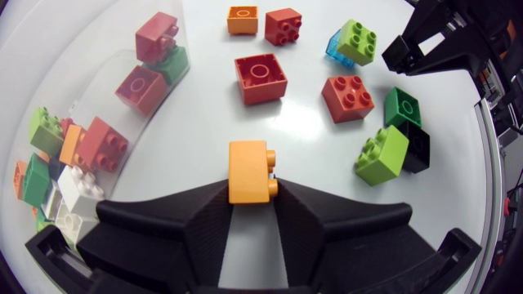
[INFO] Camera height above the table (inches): 5
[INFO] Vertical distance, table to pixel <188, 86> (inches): 0
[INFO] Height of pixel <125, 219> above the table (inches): 3
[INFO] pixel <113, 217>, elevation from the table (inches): 3
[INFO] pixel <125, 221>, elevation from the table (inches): 3
